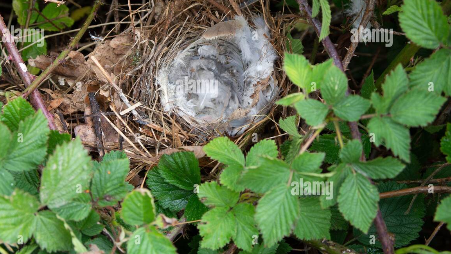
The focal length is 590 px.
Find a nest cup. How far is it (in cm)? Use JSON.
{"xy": [206, 68], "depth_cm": 36.1}
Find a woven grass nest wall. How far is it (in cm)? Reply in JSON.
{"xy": [149, 58], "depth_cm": 33.3}
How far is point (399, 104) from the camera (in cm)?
21.5
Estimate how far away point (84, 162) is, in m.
0.22
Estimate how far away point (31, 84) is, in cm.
27.5
